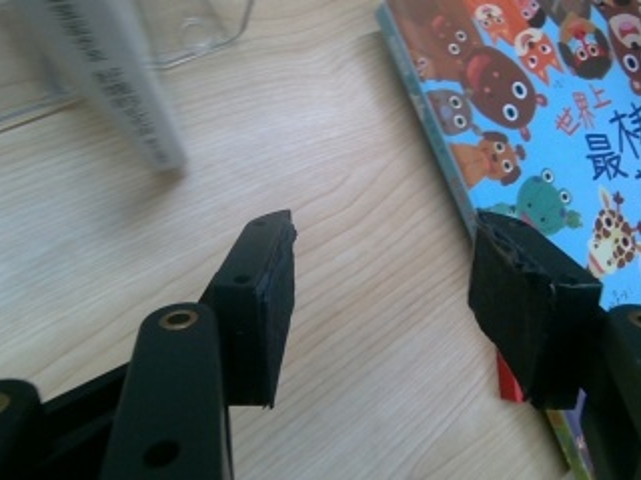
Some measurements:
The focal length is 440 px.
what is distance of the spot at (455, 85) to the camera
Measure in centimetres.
20.9 centimetres.
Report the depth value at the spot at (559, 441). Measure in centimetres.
20.5 centimetres.
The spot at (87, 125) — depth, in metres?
0.173 metres.
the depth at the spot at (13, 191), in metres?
0.161 metres.
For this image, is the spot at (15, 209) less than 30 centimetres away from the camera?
Yes.
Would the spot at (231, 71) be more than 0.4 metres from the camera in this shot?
No.
